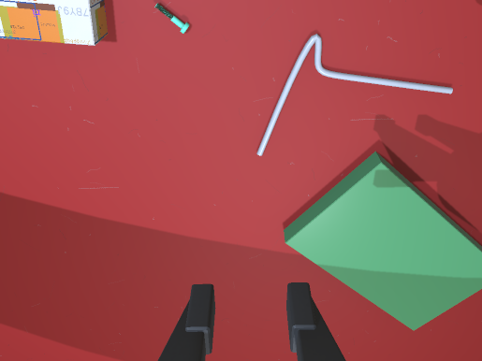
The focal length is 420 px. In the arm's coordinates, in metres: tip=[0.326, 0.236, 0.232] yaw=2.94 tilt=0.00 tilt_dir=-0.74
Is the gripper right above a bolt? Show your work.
Bolt: pixel (173, 19)
Going straight down, the gripper lands at: (249, 34)
Gap right in the picture: about -0.063 m
Gap up in the picture: about 0.014 m
Picture right, in the arm's axes = (cos(yaw), sin(yaw)) = (cos(2.94), sin(2.94)) = (-0.980, 0.200)
Picture up, in the arm's axes = (-sin(yaw), cos(yaw)) = (-0.200, -0.980)
Move = gap right * picture right + gap up * picture up = -0.063 * (-0.980, 0.200) + 0.014 * (-0.200, -0.980) = (0.059, -0.026) m
New position = tip + move = (0.326, 0.236) + (0.059, -0.026) = (0.385, 0.210) m
Length of the move = sqrt(0.059^2 + (-0.026)^2) = 0.064 m
Lined up (within 0.02 m)? 0.064 >= 0.02, so no
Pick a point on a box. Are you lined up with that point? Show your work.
Box: pixel (51, 3)
Going straight down, the gripper lands at: (249, 34)
Gap right in the picture: about -0.147 m
Gap up in the picture: about 0.031 m
Picture right, in the arm's axes = (cos(yaw), sin(yaw)) = (cos(2.94), sin(2.94)) = (-0.980, 0.200)
Picture up, in the arm's axes = (-sin(yaw), cos(yaw)) = (-0.200, -0.980)
Move = gap right * picture right + gap up * picture up = -0.147 * (-0.980, 0.200) + 0.031 * (-0.200, -0.980) = (0.138, -0.060) m
New position = tip + move = (0.326, 0.236) + (0.138, -0.060) = (0.464, 0.176) m
Length of the move = sqrt(0.138^2 + (-0.060)^2) = 0.150 m
Lined up (within 0.02 m)? 0.150 >= 0.02, so no
